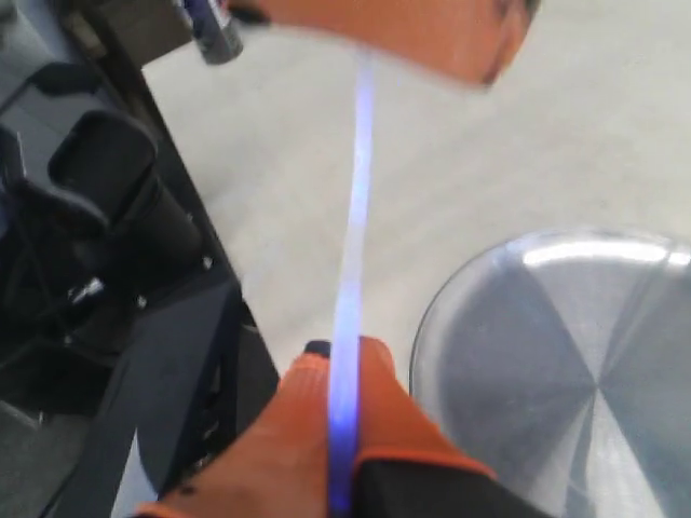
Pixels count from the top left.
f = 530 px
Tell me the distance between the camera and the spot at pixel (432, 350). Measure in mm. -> 418 mm.
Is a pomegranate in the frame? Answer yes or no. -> No.
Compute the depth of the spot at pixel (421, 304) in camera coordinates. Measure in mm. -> 458 mm.
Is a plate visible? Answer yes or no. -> Yes.
